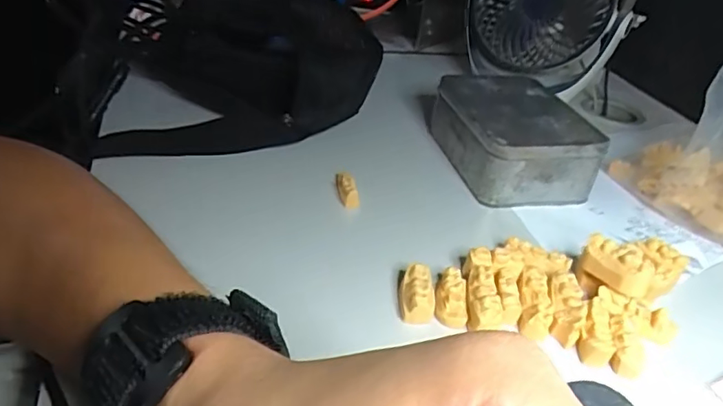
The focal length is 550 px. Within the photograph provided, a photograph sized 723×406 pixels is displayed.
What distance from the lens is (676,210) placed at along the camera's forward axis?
0.401 meters

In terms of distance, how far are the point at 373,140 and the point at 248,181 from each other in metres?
0.110

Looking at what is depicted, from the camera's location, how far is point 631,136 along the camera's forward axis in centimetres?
54.3

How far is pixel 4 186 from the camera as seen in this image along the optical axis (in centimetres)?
23.3

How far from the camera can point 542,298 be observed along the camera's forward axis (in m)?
0.301

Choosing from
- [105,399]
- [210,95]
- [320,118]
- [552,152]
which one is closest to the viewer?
[105,399]

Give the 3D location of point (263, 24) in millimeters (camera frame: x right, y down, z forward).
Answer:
(-80, -146, 447)

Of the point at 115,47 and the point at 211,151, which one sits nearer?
the point at 211,151

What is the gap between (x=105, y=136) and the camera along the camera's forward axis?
0.395 metres

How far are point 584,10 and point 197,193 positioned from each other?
38.2 centimetres

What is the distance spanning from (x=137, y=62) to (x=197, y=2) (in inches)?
2.98

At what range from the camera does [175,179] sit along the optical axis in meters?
0.422

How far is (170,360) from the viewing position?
144 mm

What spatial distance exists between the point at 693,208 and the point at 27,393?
44.5 centimetres

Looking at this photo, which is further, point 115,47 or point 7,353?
point 115,47

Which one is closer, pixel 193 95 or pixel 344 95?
pixel 344 95

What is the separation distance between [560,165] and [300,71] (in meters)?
0.206

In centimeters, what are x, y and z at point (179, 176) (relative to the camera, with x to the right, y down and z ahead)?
(-13.9, -2.0, 41.8)

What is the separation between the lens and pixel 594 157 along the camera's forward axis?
0.387 m

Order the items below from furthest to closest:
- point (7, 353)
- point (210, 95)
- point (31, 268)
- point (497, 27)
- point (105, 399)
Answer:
1. point (497, 27)
2. point (210, 95)
3. point (7, 353)
4. point (31, 268)
5. point (105, 399)

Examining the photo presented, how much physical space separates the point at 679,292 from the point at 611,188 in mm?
115

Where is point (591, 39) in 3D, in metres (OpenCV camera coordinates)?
(0.207, -0.148, 0.493)

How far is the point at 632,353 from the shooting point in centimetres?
28.1
